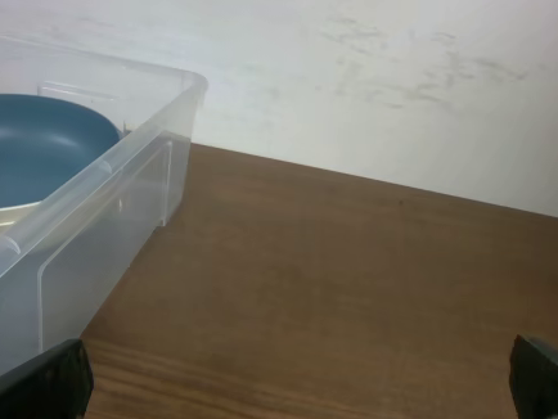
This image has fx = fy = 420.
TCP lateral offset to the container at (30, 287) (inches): left 5
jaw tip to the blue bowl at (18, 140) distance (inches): 18
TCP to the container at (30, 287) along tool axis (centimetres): 10
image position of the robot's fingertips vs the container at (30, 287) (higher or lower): lower
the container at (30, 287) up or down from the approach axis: down
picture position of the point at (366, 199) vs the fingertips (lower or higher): higher
